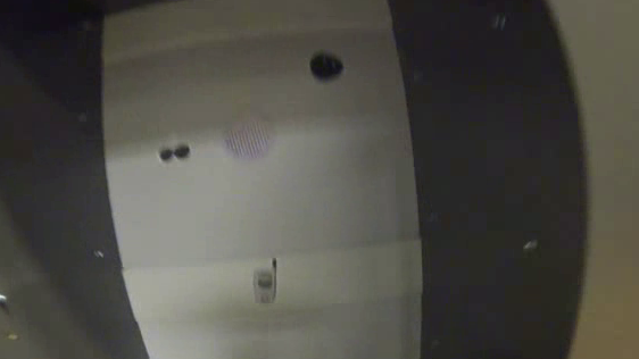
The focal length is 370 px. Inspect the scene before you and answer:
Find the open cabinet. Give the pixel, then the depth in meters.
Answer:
[32,188], 0.247 meters

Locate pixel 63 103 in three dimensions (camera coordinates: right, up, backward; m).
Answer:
(-0.250, 0.098, -0.302)

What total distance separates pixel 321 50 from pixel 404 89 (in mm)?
104

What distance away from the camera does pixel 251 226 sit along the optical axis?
39.1 centimetres

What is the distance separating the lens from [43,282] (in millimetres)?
236

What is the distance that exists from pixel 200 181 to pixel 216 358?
0.797ft

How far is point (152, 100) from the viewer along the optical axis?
0.384 meters

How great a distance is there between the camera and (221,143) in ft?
1.278

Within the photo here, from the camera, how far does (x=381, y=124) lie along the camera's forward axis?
1.318 feet

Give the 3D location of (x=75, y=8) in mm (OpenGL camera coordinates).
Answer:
(-267, 238, -313)

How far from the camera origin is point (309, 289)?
1.297ft

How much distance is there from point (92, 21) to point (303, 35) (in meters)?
0.257

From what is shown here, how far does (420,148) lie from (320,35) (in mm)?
183

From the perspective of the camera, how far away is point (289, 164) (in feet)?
1.295

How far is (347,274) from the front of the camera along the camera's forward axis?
39.9 cm
